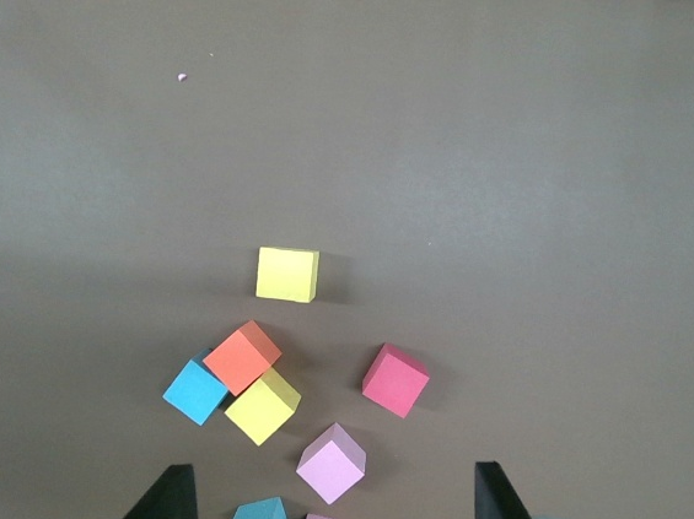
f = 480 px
<question>What two moves in the plane at right angles to the fingers would put the TCP in line with the yellow foam cube at (286, 270)? Answer in a sentence.</question>
<answer>The lateral and vertical move bringing the gripper in line with the yellow foam cube at (286, 270) is 3.1 inches to the left and 1.8 inches up.</answer>
<question>gripper pushed 8 inches where it points... still short of the yellow foam cube at (286, 270)? Reply YES or NO.</question>
<answer>YES</answer>
<question>To grab the lilac-pink block at (331, 466), do I steer left or right? Answer in a sentence.</question>
<answer>To bring the tool in line with the lilac-pink block at (331, 466), nudge it left.</answer>
<question>If the gripper were to line up with the matte pink block at (396, 379), would it shift left or right? Answer in a sentence.</question>
<answer>From the hand's current position, the matte pink block at (396, 379) is to the right.</answer>
